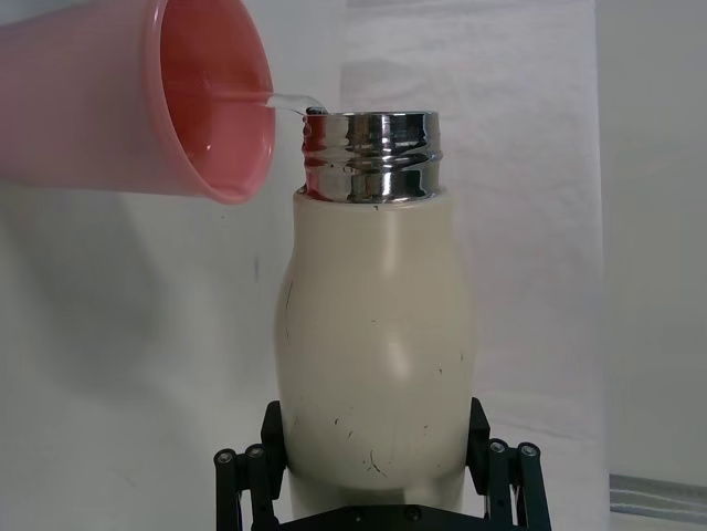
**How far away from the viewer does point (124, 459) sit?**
Around 20.2 centimeters.

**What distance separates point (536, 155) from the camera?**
Around 51.0 centimeters.

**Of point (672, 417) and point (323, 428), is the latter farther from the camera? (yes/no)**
No.

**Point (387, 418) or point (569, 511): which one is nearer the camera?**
Point (387, 418).

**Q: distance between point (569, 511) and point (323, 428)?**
Around 43.3 centimeters.

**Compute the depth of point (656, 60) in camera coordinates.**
Around 67.6 centimeters.

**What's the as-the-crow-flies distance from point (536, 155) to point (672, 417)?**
Around 43.5 centimeters.

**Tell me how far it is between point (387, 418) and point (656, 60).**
Around 80.9 centimeters.

